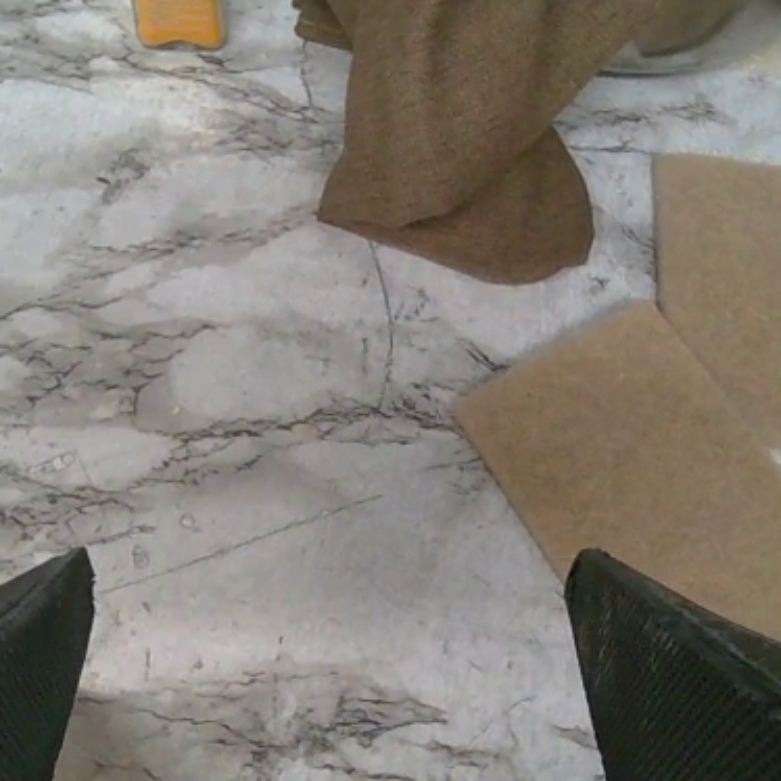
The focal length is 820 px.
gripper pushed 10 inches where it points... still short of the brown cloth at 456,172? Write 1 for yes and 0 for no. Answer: 0
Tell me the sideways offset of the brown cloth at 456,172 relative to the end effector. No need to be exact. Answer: 2 inches right
